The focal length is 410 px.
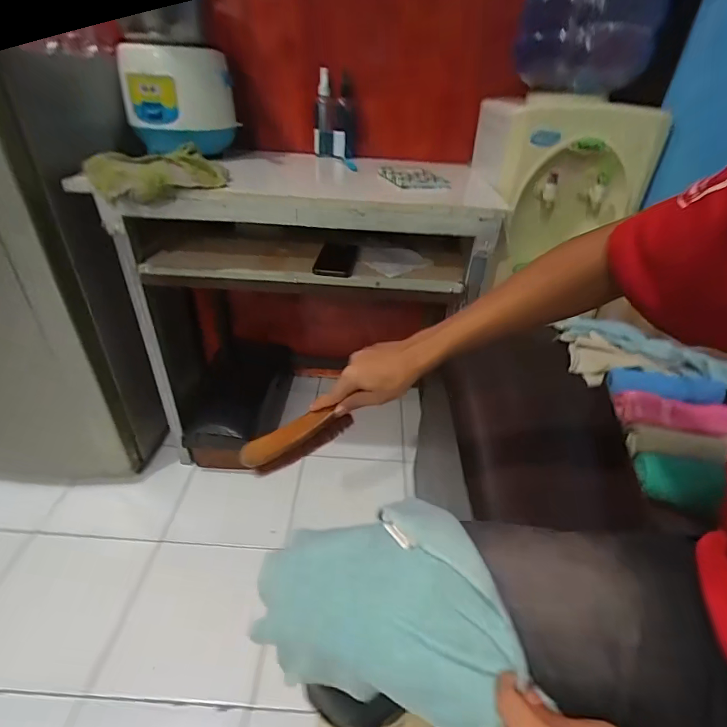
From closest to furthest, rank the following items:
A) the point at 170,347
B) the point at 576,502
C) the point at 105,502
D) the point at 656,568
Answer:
the point at 656,568 → the point at 576,502 → the point at 105,502 → the point at 170,347

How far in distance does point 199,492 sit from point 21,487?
0.457 m

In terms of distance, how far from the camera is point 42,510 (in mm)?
1037

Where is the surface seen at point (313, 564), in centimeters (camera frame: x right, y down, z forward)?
(-4.8, 19.1, 38.8)

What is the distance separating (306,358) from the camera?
5.033 ft

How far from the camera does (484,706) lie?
312 millimetres

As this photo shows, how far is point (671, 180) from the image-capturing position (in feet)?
2.875

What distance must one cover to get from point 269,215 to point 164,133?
0.348 meters

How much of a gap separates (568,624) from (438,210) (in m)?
0.646

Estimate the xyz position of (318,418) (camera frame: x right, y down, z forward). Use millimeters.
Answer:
(-56, 69, 511)

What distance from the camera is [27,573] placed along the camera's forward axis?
0.932 metres

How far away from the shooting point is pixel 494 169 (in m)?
0.921

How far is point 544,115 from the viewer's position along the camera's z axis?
79.9 cm

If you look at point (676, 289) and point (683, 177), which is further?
point (683, 177)

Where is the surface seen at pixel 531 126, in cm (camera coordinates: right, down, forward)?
(34.0, -47.9, 82.5)

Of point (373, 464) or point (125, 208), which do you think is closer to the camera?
point (125, 208)

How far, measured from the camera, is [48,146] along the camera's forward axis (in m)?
1.095

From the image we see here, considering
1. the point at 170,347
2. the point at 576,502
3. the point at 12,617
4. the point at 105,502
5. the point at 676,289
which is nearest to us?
the point at 676,289

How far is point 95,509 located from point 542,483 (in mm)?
1071

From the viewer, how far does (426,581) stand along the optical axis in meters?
0.340

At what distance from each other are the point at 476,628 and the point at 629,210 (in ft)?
3.037

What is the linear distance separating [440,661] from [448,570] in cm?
6.5

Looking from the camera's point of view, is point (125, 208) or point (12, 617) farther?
point (12, 617)
